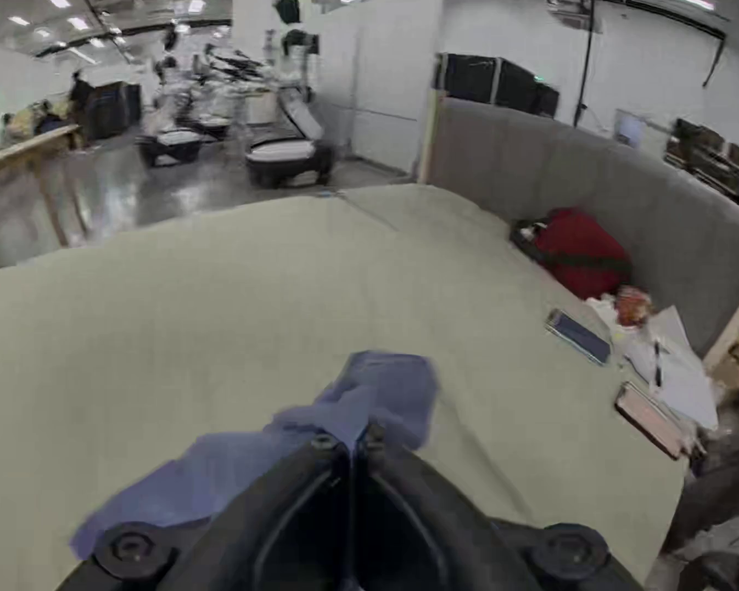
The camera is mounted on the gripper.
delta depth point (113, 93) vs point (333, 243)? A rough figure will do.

About 341 cm.

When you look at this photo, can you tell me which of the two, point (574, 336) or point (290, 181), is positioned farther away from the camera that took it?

Point (290, 181).

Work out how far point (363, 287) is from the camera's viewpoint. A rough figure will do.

About 57 cm.

